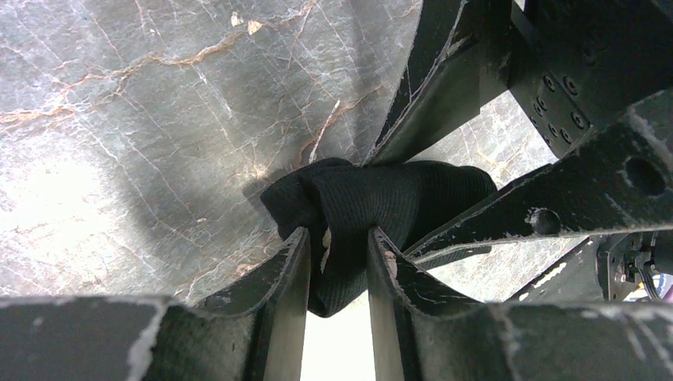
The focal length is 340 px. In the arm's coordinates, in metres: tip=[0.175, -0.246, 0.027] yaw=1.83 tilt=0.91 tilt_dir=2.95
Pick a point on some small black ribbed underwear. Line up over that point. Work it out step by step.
Small black ribbed underwear: pixel (372, 203)
Going straight down, the gripper lands at: (337, 234)
Error right in the image ≈ 0.008 m
Error up in the image ≈ 0.014 m
Image right, in the arm's axes = (cos(yaw), sin(yaw)) = (cos(1.83), sin(1.83)) = (-0.256, 0.967)
Image up, in the arm's axes = (-sin(yaw), cos(yaw)) = (-0.967, -0.256)
Move = error right * image right + error up * image up = 0.008 * (-0.256, 0.967) + 0.014 * (-0.967, -0.256) = (-0.016, 0.004) m
Target = tip + move = (0.175, -0.246) + (-0.016, 0.004) = (0.159, -0.242) m
Distance to move = sqrt((-0.016)^2 + 0.004^2) = 0.016 m
Lined up before the move (within 0.02 m)? 0.016 < 0.02, so yes
